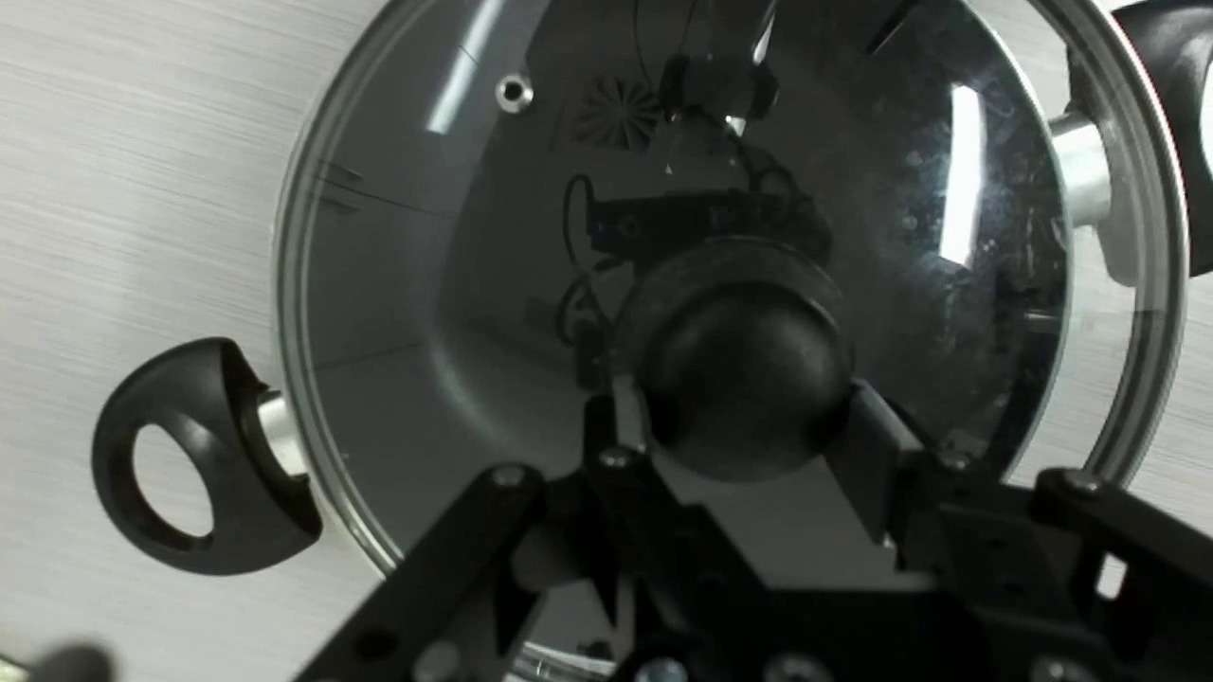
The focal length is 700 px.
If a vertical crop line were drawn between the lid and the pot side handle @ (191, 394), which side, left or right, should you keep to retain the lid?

right

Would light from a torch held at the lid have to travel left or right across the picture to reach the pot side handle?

left

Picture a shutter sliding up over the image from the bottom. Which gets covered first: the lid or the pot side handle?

the pot side handle

